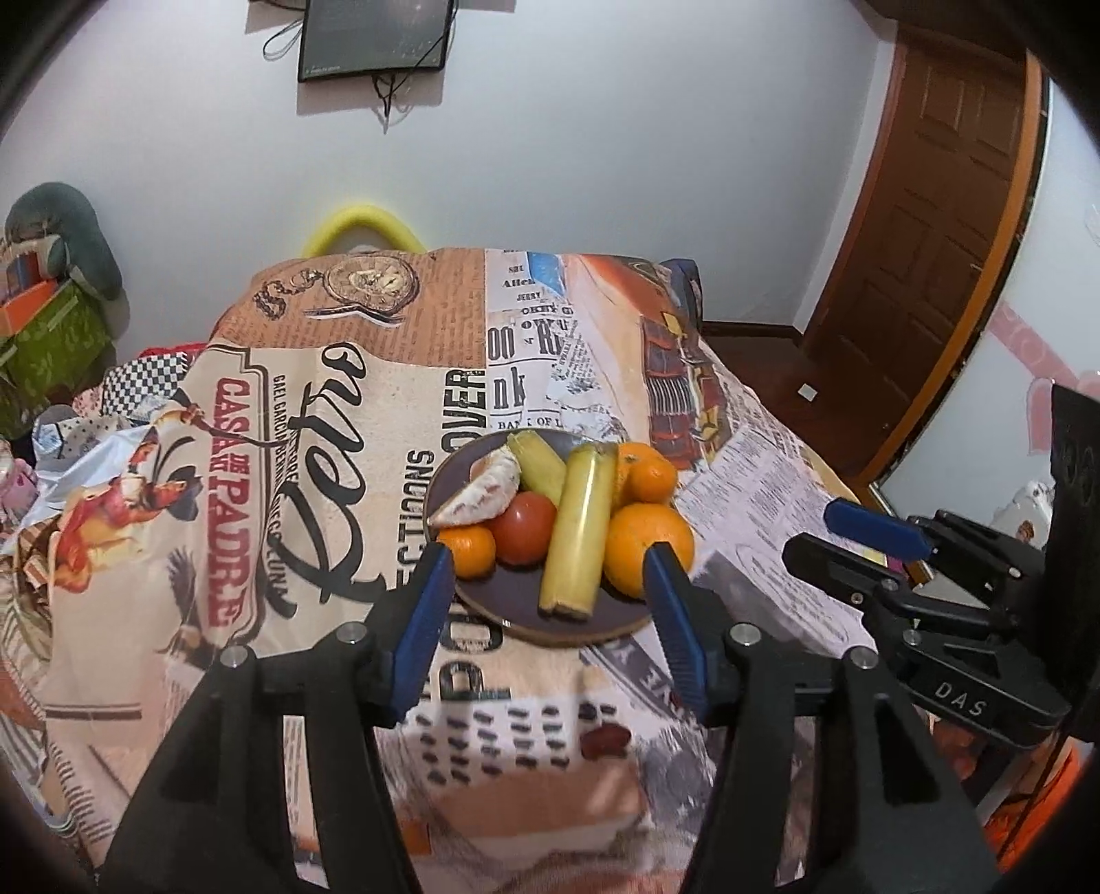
Is the peeled pomelo segment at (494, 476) less broad than 42 mm? (Y/N)
Answer: Y.
Would you say the long yellow-green fruit at (575, 560) is narrower than 14 mm? (Y/N)
Answer: N.
In camera terms, the target is the long yellow-green fruit at (575, 560): what left/right, up/down and forward/back move should the small orange at (471, 544) make to get there? Roughly is fine.
Answer: 60 mm to the right / 8 mm down / 1 mm back.
What is the camera-frame offset (left/right, up/down, forward/back) of the small orange at (471, 544) relative to the peeled pomelo segment at (494, 476)? Roughly is fine.
Answer: 13 mm to the left / 40 mm down / 11 mm back.
